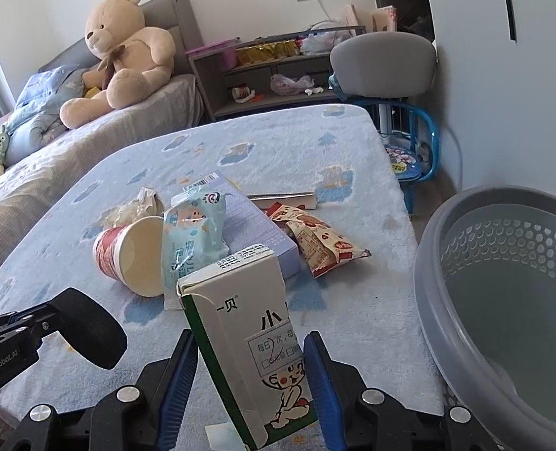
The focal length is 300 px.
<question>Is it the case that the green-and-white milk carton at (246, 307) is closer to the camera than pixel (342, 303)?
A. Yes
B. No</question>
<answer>A</answer>
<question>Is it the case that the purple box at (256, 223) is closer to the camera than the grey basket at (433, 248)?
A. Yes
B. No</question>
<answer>B</answer>
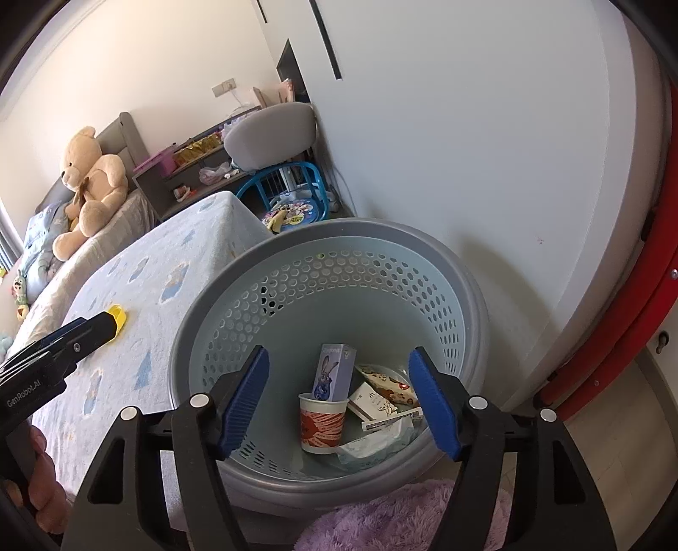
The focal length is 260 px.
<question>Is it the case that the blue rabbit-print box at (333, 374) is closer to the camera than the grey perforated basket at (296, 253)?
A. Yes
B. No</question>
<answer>B</answer>
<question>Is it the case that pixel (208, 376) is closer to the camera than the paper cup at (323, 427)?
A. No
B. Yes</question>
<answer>B</answer>
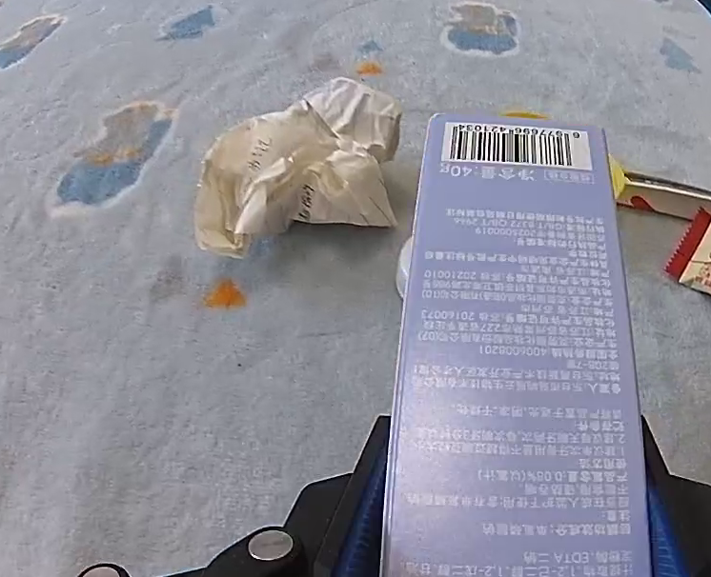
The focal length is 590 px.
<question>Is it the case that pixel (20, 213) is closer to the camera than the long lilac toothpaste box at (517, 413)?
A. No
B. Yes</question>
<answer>A</answer>
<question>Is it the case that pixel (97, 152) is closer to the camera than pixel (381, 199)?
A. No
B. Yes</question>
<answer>A</answer>
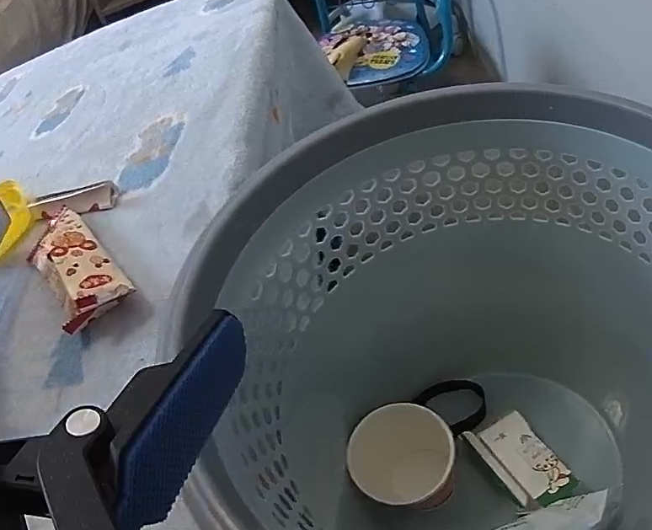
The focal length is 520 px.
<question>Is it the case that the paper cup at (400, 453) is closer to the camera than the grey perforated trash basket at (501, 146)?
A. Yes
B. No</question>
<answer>B</answer>
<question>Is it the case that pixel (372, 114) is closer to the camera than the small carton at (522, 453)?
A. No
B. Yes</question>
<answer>B</answer>
